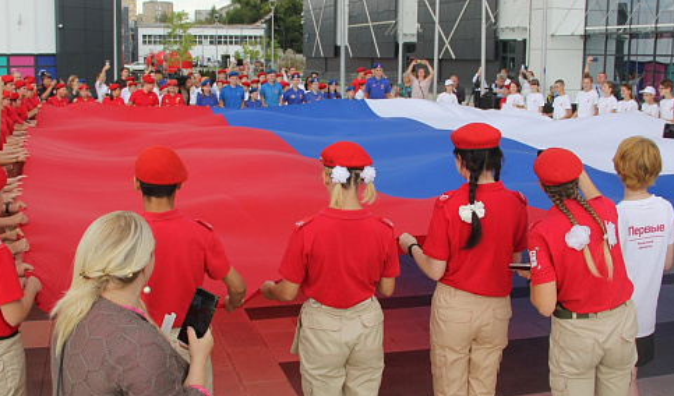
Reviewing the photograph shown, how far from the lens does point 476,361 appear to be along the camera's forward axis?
3.46 m

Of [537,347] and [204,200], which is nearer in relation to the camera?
[204,200]

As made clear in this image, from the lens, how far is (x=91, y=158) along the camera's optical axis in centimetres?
565

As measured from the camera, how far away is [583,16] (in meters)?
23.4

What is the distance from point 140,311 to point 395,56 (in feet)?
113

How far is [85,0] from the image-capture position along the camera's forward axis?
2703 centimetres

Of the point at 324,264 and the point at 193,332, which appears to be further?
the point at 324,264

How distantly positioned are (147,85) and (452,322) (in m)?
9.23

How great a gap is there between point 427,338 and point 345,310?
8.33 feet

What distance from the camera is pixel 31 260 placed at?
3301 mm

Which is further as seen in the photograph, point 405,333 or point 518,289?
point 518,289

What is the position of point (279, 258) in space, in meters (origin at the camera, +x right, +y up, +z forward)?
(-0.30, -0.32, 3.71)

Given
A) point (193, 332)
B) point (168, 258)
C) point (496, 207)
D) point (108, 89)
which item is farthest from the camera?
point (108, 89)

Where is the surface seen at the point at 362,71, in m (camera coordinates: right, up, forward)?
(0.62, 3.16, 17.64)

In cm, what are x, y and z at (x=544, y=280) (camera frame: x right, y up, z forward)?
(89, -36, 309)

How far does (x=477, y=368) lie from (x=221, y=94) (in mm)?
10312

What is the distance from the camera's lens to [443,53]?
3011 centimetres

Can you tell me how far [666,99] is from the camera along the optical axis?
12.4 meters

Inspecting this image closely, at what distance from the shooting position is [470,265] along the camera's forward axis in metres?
3.33

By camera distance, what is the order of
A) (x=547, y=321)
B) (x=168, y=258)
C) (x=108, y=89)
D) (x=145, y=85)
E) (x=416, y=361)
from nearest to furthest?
(x=168, y=258) < (x=416, y=361) < (x=547, y=321) < (x=145, y=85) < (x=108, y=89)

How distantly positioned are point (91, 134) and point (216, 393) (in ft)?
10.6

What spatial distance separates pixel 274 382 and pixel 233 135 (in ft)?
9.13

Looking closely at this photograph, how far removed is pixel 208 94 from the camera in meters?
12.9
